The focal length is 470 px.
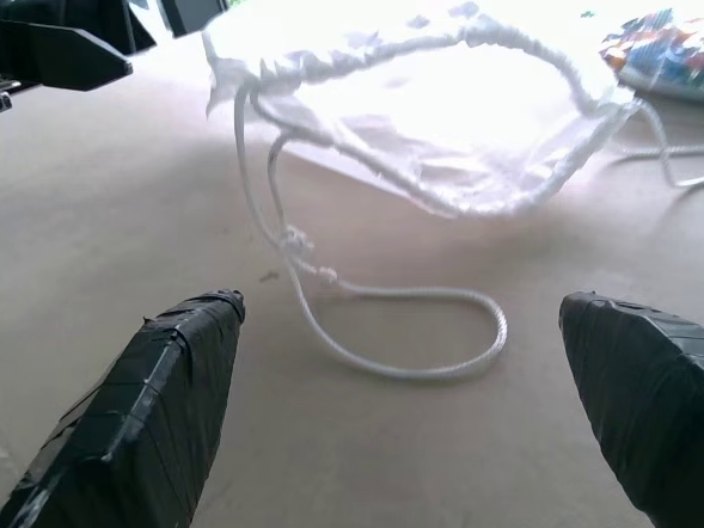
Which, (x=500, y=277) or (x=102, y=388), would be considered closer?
(x=102, y=388)

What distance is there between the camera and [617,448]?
0.255 feet

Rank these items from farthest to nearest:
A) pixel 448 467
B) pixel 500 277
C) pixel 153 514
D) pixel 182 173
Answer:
pixel 182 173, pixel 500 277, pixel 448 467, pixel 153 514

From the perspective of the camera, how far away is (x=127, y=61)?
0.702 feet

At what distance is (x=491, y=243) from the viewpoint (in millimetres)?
199

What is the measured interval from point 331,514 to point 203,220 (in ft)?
0.592

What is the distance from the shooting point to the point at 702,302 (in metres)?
0.152

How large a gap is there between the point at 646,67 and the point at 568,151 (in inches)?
3.98

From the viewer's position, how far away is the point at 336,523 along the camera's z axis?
0.119 meters

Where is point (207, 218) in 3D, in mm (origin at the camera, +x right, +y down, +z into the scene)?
(-80, -25, 260)

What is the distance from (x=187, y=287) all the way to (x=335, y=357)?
8.7cm

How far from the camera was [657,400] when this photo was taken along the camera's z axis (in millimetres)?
68

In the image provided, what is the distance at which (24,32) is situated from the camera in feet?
0.712

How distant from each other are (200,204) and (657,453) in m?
0.255

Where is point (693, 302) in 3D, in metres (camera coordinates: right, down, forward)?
(0.112, 0.013, 0.153)

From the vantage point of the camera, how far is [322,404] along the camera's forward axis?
147 millimetres

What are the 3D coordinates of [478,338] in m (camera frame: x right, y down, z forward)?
(0.043, 0.025, 0.160)

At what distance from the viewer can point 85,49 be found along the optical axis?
21.4cm

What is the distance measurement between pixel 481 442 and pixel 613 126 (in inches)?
5.71

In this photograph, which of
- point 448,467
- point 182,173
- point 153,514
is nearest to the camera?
point 153,514

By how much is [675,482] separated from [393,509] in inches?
2.91

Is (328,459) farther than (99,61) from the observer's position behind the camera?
No
